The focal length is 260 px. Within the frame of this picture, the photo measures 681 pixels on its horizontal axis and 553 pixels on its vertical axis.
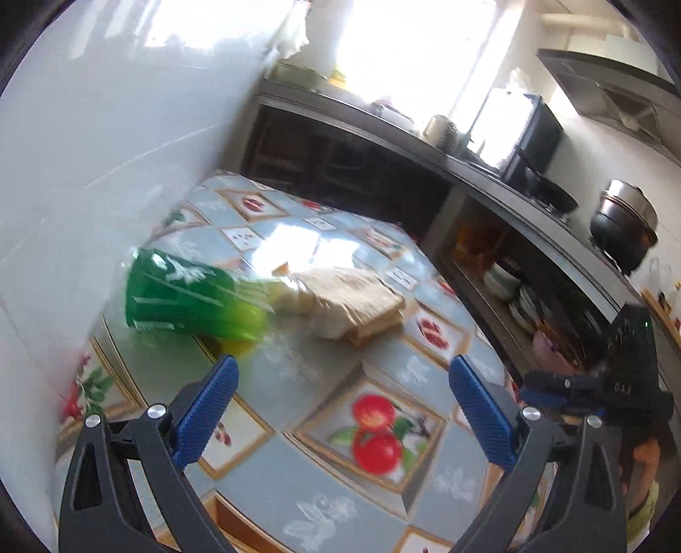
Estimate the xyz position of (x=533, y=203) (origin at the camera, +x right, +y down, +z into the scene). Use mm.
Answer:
(648, -263, 664)

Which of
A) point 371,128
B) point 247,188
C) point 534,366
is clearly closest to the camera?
point 247,188

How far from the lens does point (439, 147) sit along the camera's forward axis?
145.7cm

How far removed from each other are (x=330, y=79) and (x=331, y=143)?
0.451 metres

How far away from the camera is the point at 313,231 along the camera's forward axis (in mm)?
513

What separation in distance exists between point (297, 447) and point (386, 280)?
33.8 cm

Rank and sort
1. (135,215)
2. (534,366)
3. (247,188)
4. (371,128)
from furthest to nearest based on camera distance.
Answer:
(371,128), (534,366), (247,188), (135,215)

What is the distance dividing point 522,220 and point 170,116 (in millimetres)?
976

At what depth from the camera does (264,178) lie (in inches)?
57.08

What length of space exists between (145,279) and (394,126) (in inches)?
45.52

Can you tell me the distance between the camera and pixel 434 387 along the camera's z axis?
0.286 meters

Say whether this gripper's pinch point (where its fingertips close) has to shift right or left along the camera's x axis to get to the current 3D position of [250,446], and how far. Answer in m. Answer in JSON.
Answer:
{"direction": "left", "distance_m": 0.068}

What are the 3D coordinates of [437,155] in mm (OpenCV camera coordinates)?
(472, -619, 1094)

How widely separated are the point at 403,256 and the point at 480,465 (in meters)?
0.466

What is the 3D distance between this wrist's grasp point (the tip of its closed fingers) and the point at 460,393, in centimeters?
6.4

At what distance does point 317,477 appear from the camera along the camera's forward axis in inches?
6.22

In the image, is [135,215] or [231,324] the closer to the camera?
[231,324]

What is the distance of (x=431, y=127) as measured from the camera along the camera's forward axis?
140.2 centimetres

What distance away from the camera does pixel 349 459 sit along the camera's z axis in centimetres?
18.1

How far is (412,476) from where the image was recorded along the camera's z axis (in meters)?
0.181

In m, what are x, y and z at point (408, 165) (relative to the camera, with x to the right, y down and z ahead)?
(0.410, -0.700, 1.408)

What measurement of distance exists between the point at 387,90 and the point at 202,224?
1.551 m

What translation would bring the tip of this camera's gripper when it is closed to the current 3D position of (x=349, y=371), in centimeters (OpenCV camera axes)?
(0.9, 6.1, 13.3)

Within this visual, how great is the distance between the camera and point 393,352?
314mm

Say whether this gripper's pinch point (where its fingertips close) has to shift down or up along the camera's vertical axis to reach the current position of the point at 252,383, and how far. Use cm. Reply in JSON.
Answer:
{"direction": "down", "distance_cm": 5.5}

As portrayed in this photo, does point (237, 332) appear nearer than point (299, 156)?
Yes
